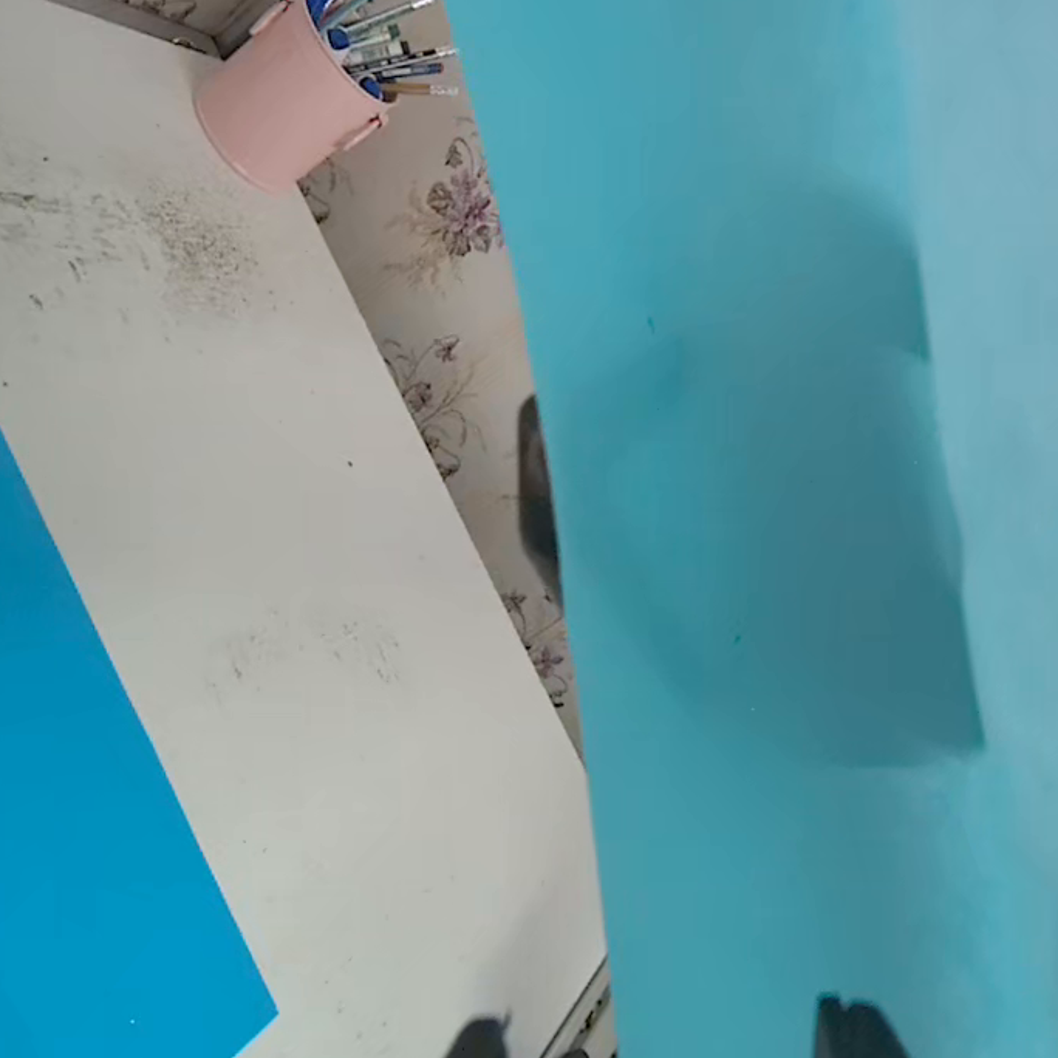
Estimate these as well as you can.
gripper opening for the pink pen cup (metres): 0.113
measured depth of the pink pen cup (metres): 0.758
